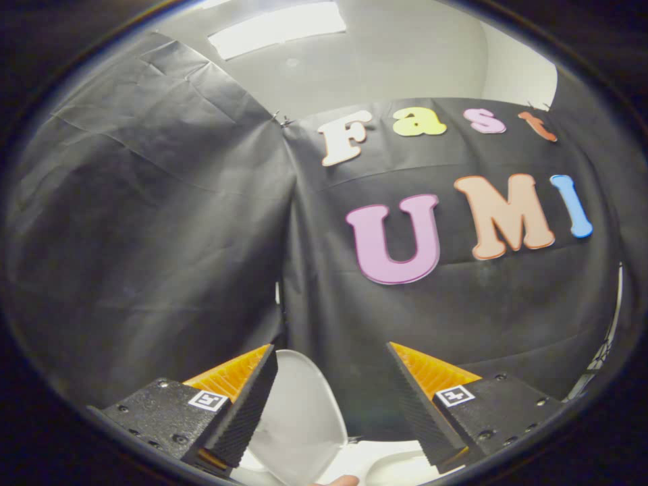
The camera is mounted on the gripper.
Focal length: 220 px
What depth does the camera see the point at [484, 258] at? Reply in plain English.
The depth is 488 millimetres.
Tell me which of the point at [281, 185] and the point at [438, 152] is more distant from the lens. Reply in plain English.
That would be the point at [281, 185].
Along the viewing direction, how far away is the point at [357, 200]? Reply in plain English.
Roughly 730 millimetres.
the depth at the point at [354, 143]? Reply in plain English.
It's 846 millimetres away.
Does the point at [410, 276] sit beyond the 1000 millimetres mark from the camera? (yes/no)
No.
